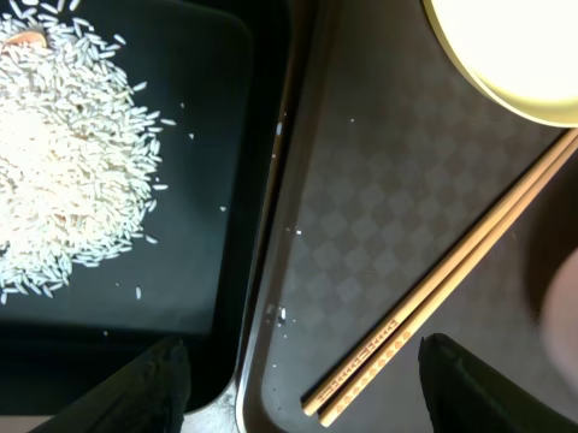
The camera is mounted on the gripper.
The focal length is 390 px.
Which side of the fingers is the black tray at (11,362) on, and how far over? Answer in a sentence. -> Measured left/right from the fingertips, the black tray at (11,362) sits 128 millimeters left.
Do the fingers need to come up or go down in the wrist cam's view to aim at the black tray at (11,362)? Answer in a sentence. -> In this camera frame, the fingers aim at the black tray at (11,362) once they move down.
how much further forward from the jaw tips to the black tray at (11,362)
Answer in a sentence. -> The forward offset of the black tray at (11,362) from the gripper's fingertips along the gripper's axis is 54 millimeters.
